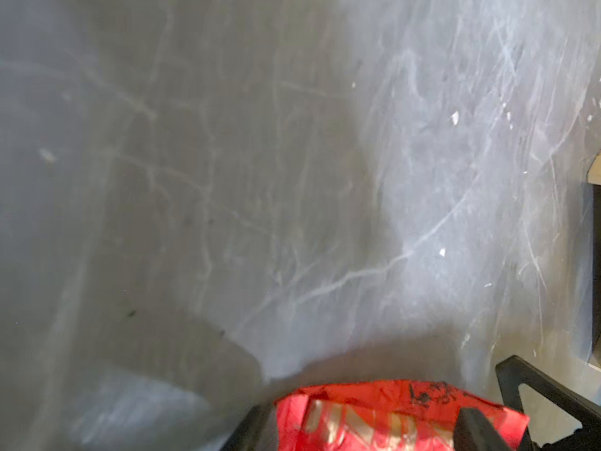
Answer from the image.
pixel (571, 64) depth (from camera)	172 millimeters
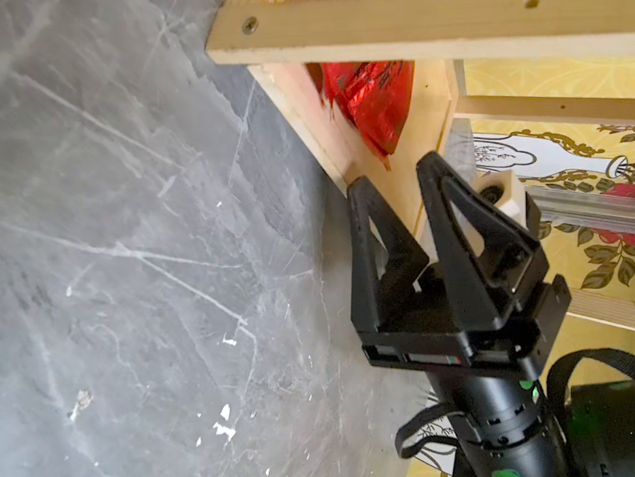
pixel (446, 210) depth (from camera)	214 millimeters
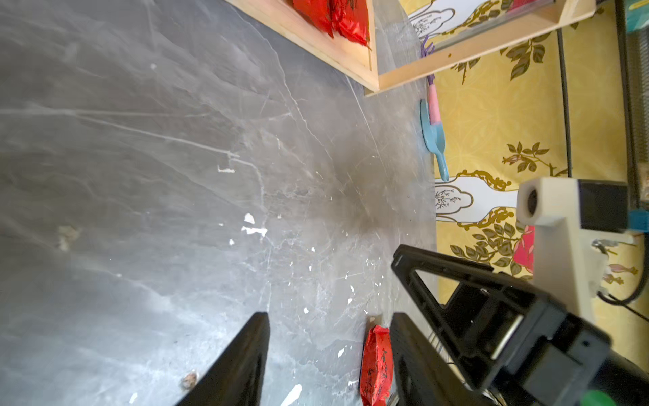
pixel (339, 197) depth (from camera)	282 millimeters
